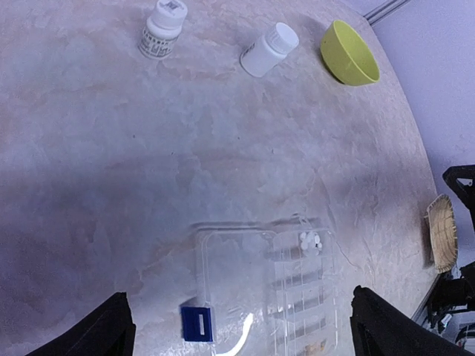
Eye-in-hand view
(1) If the white bottle near (277, 42) tows the white cap near (168, 14) behind it, which way is the pair heading in the image, right or left?
Solution: right
(2) If this photo were mirrored by mistake, on which side of the white bottle near (277, 42) would the white cap near (168, 14) appear, right or left?
Solution: right
